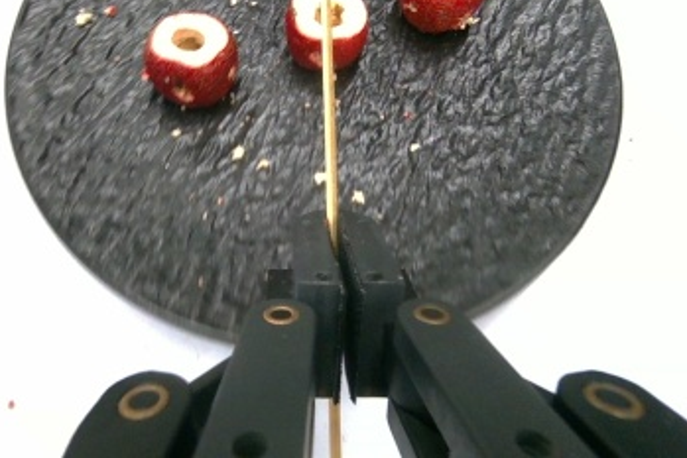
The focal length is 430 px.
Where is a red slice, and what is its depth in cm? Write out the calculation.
Location: (189, 44)
Endpoints: (190, 12), (190, 107)
Size in pixels = 107 - 12 = 95 px
True size ~ 3.1 cm
Distance = focal length * true size / size in pixels = 430 * 3.1 / 95 = 14.0 cm
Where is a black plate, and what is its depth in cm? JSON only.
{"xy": [170, 217], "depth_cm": 13.3}
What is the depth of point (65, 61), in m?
0.15
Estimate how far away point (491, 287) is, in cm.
12.0
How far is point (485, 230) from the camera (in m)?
0.13
